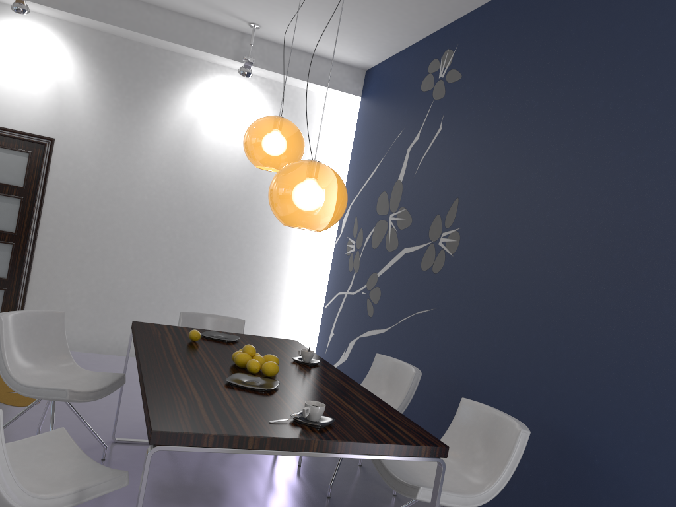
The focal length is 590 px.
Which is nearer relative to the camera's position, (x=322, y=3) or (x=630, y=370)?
(x=630, y=370)

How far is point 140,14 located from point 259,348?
382cm

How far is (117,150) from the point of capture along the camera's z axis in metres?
5.93

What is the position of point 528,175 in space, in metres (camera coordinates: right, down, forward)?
(1.18, -0.48, 3.62)

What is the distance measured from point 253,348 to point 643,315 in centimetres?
188

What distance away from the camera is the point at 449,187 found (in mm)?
4459

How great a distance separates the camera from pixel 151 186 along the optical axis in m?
6.07

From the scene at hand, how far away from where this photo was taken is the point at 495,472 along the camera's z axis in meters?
2.72

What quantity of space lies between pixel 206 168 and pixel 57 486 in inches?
180

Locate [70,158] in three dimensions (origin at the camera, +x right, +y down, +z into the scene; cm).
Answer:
(-264, -94, 578)

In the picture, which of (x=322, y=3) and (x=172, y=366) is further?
(x=322, y=3)

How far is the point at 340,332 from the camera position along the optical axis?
5.95 m

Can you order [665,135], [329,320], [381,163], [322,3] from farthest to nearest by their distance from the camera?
1. [329,320]
2. [381,163]
3. [322,3]
4. [665,135]

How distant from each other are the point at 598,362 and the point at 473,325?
108 cm

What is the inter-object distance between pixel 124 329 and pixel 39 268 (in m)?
1.01

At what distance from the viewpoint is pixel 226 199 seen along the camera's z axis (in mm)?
6354

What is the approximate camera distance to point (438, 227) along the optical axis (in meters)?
4.51

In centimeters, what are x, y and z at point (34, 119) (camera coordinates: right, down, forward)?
(-293, -129, 565)

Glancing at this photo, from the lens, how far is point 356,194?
6177mm

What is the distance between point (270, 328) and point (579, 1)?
451 cm

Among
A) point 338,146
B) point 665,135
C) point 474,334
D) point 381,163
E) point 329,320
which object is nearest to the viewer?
point 665,135

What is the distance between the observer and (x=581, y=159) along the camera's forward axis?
10.6ft

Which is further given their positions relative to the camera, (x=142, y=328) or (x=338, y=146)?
(x=338, y=146)
